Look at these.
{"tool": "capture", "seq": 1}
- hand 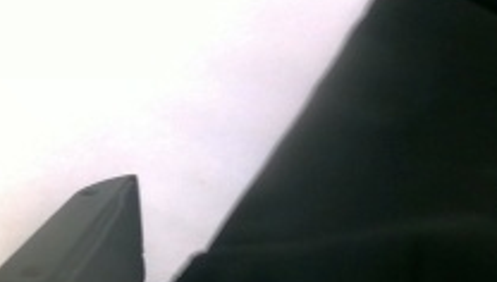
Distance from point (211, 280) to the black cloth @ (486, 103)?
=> 10.3 centimeters
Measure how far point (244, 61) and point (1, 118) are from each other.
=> 8.2 centimeters
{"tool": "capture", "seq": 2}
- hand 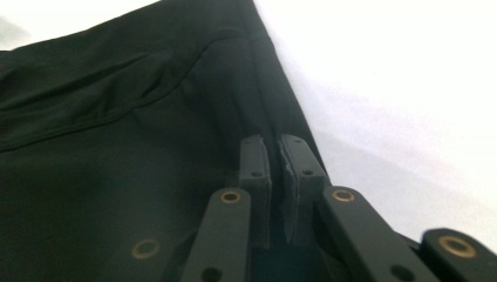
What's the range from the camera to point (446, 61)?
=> 14.6 centimeters
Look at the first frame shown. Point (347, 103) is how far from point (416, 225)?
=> 5.3 centimeters
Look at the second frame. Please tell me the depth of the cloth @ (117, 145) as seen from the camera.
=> 14.8 centimeters
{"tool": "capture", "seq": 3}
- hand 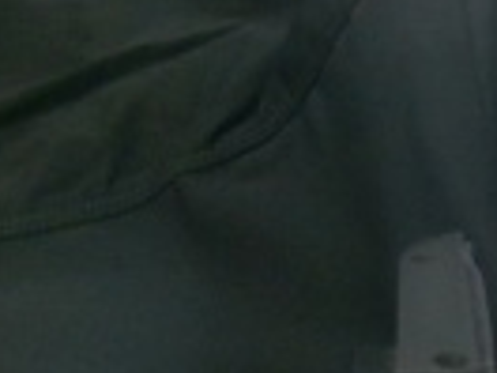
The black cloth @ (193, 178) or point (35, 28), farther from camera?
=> Point (35, 28)
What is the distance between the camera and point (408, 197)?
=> 15.8 centimeters
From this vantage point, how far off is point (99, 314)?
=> 17.7 centimeters
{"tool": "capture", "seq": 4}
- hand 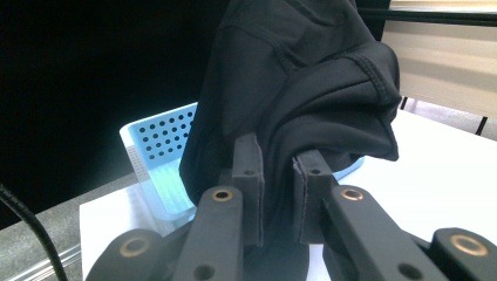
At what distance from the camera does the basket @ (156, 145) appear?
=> 39.3 centimeters
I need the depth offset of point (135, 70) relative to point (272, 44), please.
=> 79.7 centimeters
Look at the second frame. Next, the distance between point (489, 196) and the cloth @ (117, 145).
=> 18.9 centimeters
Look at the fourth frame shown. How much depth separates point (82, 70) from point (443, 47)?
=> 37.3 centimeters
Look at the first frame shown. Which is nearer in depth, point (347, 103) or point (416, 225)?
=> Point (416, 225)
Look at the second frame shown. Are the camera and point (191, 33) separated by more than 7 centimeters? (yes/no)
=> Yes
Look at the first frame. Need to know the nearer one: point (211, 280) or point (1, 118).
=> Point (211, 280)
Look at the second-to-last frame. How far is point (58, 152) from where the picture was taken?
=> 20.5 centimeters
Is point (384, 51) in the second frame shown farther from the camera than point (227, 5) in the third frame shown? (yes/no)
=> No
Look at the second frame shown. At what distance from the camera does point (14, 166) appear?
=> 15.3 centimeters
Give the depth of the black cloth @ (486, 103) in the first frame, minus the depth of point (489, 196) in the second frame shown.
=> 4.6 centimeters
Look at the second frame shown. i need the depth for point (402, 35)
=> 15.8 centimeters
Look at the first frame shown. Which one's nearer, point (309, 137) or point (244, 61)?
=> Point (309, 137)
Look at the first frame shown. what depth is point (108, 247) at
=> 8.5 centimeters
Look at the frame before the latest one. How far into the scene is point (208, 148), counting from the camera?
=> 19.1 centimeters
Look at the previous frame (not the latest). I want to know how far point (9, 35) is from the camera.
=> 23.3 centimeters
